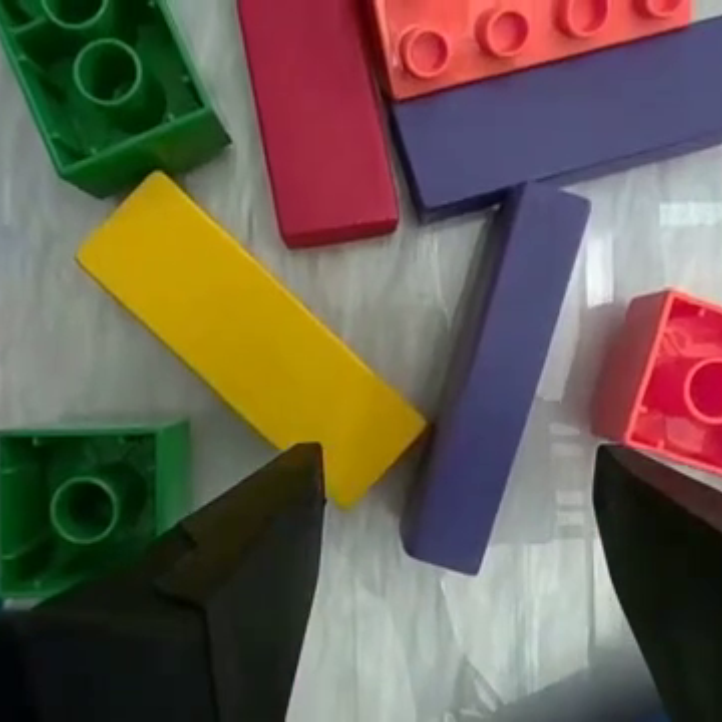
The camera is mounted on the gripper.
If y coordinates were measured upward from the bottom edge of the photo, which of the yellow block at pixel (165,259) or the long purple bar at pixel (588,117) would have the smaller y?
The yellow block.
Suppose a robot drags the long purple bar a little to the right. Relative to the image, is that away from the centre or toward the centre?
Away from the centre.
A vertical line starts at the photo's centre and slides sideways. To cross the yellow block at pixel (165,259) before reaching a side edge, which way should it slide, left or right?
Left.
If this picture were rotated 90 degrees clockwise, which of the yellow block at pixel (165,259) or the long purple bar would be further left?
The yellow block.
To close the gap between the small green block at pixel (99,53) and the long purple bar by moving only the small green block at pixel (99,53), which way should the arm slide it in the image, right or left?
Right.
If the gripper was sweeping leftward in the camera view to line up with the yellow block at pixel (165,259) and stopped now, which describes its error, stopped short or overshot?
Stopped short.
